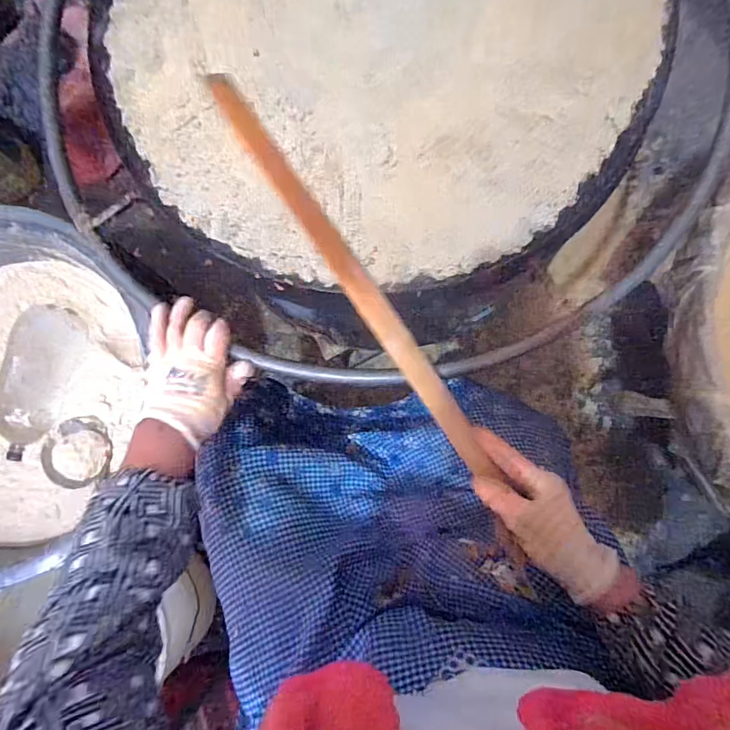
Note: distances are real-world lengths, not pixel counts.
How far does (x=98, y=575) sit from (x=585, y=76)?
2.114 feet

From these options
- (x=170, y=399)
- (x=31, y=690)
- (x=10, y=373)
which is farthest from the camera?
(x=10, y=373)

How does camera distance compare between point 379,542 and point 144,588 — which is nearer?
point 144,588

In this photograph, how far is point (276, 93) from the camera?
1.751 feet

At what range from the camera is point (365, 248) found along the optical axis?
496 millimetres

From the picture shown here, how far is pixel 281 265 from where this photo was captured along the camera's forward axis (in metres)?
0.499

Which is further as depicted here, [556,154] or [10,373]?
[10,373]

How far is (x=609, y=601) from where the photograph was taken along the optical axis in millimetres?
353

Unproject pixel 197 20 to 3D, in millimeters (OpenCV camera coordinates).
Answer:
(-186, -381, 556)

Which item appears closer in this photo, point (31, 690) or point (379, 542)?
point (31, 690)

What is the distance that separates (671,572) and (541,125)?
879mm

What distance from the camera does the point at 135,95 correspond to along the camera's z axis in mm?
542

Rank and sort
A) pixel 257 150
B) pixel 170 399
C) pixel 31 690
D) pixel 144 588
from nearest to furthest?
pixel 31 690
pixel 144 588
pixel 170 399
pixel 257 150

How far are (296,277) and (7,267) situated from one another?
2.008 feet

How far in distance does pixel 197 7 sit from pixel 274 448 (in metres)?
0.506

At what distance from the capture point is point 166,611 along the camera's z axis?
24.54 inches

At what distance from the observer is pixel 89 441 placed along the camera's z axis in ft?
2.388

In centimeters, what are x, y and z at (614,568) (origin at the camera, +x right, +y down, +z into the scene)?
(20.5, 16.8, 36.1)

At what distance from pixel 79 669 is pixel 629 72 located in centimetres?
70.5

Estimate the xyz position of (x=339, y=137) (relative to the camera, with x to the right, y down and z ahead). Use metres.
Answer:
(-0.026, -0.241, 0.519)

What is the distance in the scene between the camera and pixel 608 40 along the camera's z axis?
0.507 meters

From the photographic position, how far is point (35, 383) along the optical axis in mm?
738

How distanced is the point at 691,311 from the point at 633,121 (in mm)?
223
